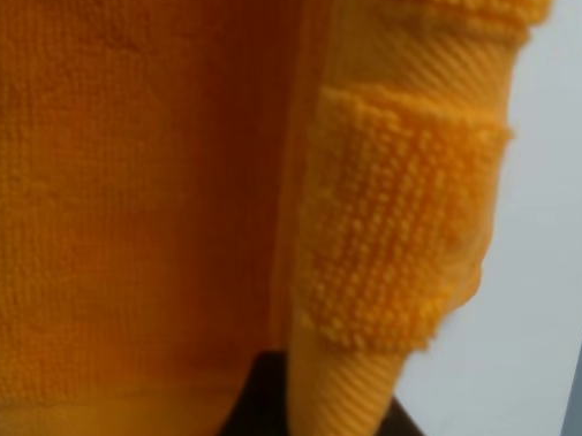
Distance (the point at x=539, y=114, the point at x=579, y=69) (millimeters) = 19
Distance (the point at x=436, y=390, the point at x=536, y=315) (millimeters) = 49
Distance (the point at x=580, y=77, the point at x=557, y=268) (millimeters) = 73
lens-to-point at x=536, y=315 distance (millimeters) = 265
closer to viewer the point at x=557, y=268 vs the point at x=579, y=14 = point at x=579, y=14
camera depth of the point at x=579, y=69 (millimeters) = 221
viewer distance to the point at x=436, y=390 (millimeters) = 251
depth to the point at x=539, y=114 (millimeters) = 220
